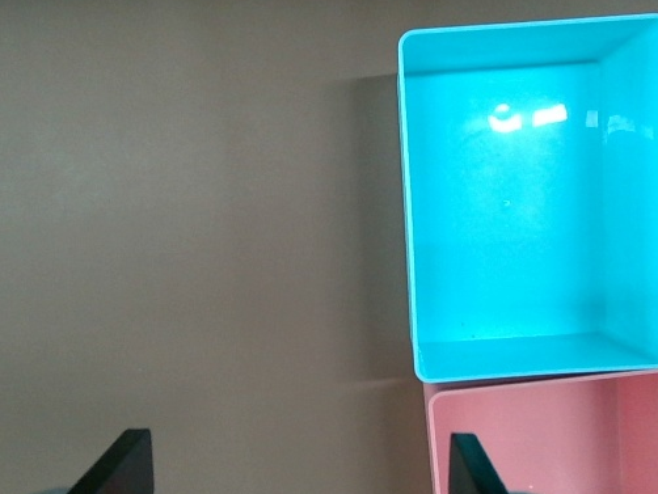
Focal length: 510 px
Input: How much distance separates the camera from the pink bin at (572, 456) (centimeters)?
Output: about 56.2 centimeters
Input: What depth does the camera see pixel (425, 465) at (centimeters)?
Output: about 57.3 centimeters
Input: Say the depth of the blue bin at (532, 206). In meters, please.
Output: about 0.551 meters
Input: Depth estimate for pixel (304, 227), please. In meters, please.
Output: about 0.560 meters
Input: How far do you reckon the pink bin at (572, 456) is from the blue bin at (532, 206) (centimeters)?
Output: about 28.8 centimeters
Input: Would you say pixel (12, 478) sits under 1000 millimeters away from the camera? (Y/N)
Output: Y
